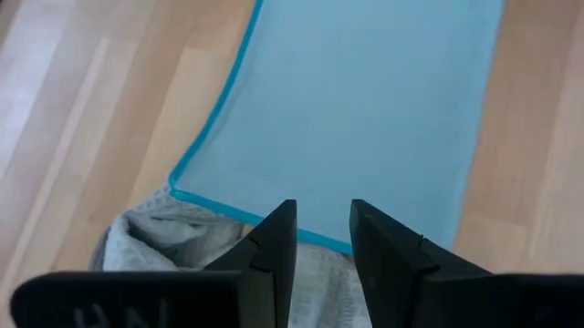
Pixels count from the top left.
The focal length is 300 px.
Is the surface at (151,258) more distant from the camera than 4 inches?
Yes

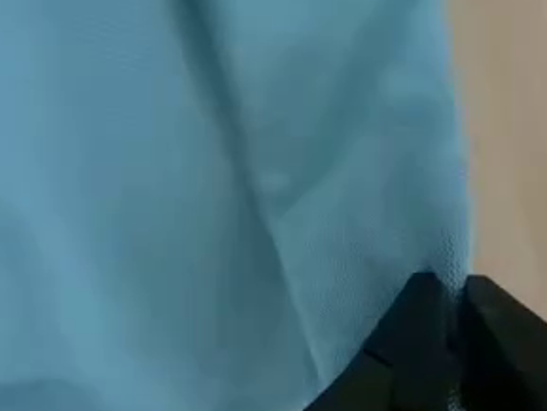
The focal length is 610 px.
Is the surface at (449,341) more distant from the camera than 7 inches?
No

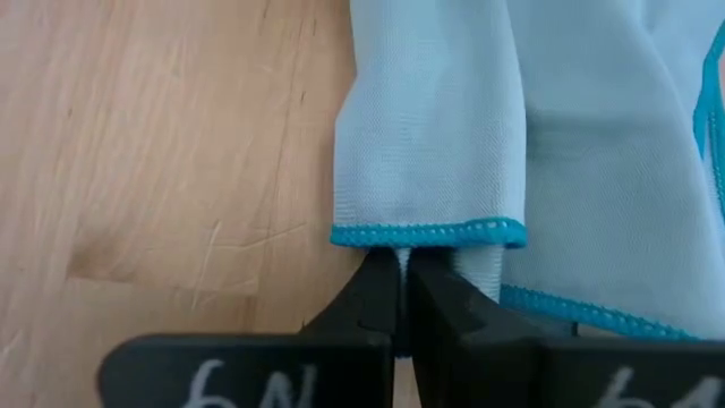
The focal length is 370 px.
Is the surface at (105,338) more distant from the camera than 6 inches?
No

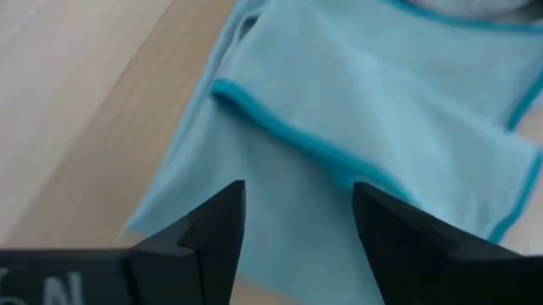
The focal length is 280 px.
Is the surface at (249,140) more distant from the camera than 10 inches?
No

